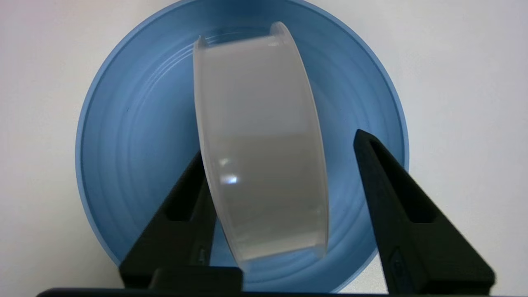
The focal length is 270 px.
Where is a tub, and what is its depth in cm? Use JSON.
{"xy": [260, 140], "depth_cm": 8.9}
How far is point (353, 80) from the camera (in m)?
0.19
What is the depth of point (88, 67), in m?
0.19
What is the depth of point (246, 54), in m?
0.10
